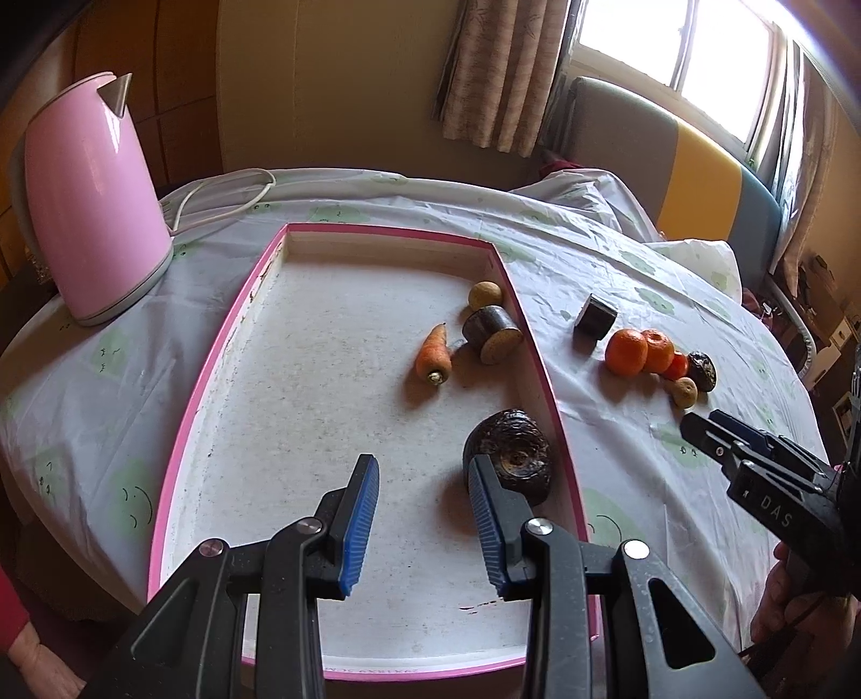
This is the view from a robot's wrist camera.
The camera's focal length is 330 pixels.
- Claim one: the dark round fruit located at (x=700, y=367) sits left of the carrot. Claim two: the dark round fruit located at (x=700, y=367) sits right of the carrot. Which claim is false, the second claim or the first claim?
- the first claim
- Explaining to a person looking back at the camera: is the dark round fruit located at (x=700, y=367) on their left or right relative to the carrot?
- left
